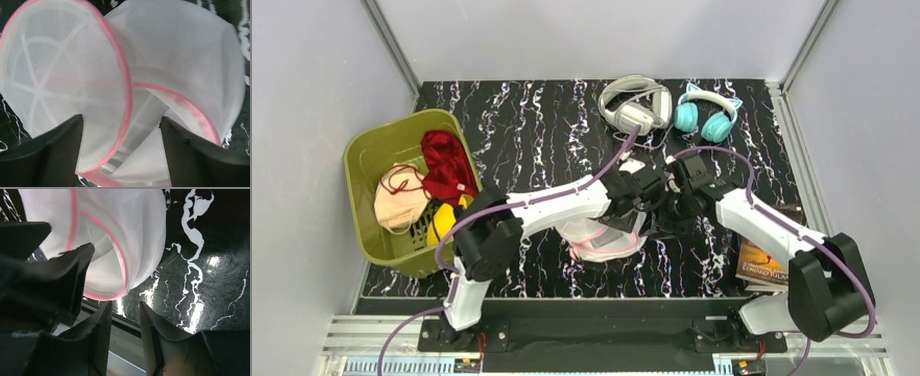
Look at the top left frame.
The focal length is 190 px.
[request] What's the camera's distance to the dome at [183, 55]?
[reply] I'd estimate 15.0 cm.
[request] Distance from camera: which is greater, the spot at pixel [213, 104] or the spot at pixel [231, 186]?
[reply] Looks like the spot at pixel [213, 104].
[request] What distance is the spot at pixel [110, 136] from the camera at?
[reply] I'd say 15.2 cm.
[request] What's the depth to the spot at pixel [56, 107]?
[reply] About 15.8 cm from the camera.
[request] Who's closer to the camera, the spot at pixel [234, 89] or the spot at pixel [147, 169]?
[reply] Pretty sure it's the spot at pixel [234, 89].
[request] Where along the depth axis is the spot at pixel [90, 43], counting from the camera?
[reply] Close to 14.1 cm.
